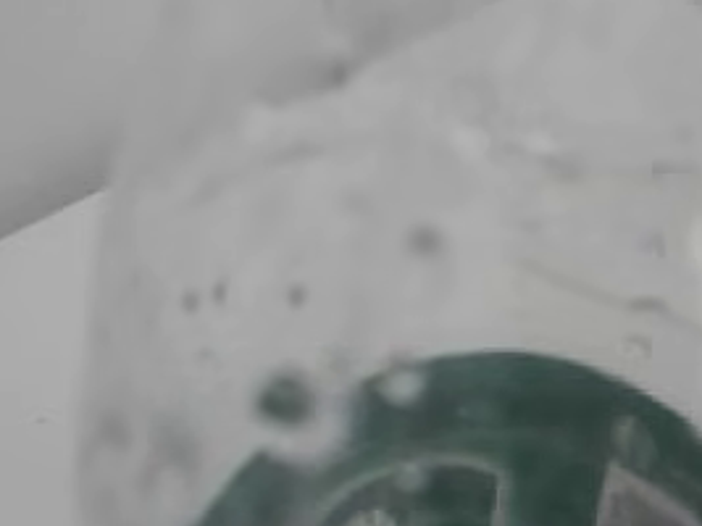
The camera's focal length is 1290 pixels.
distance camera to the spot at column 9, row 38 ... 43.5 centimetres.
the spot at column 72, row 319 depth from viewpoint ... 38.5 centimetres.
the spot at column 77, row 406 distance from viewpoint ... 34.2 centimetres.
